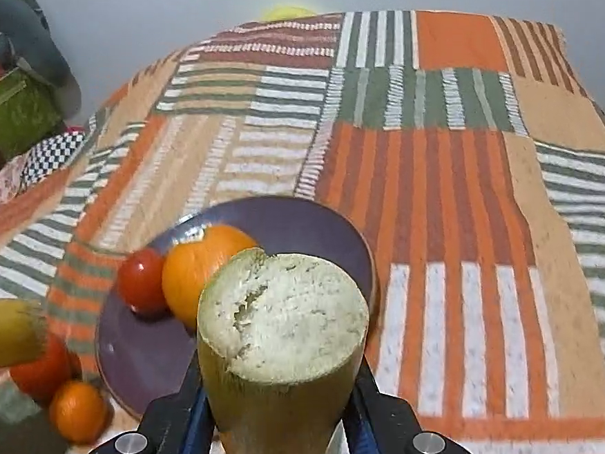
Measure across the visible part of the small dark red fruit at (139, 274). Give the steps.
Physical size ≈ 4.5 cm
Edge pixels: (138, 251), (143, 316)
Apparent size = √((143 − 138)² + (316 − 251)²) = 65 px
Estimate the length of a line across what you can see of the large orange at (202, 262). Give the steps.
Physical size ≈ 6.2 cm
Edge pixels: (169, 307), (230, 226)
Apparent size = √((230 − 169)² + (307 − 226)²) = 101 px
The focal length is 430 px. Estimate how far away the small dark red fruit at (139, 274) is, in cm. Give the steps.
Distance = focal length × physical size ÷ apparent size = 430 × 4.5 ÷ 65 = 29.8 cm
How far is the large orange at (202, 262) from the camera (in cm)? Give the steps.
Distance = focal length × physical size ÷ apparent size = 430 × 6.2 ÷ 101 = 26.4 cm
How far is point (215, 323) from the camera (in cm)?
8.1
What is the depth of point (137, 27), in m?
1.262
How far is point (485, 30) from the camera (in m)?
0.478
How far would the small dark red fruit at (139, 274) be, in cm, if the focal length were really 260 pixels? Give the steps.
Distance = focal length × physical size ÷ apparent size = 260 × 4.5 ÷ 65 = 18.0 cm
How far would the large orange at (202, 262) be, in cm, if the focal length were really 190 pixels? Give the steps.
Distance = focal length × physical size ÷ apparent size = 190 × 6.2 ÷ 101 = 11.7 cm
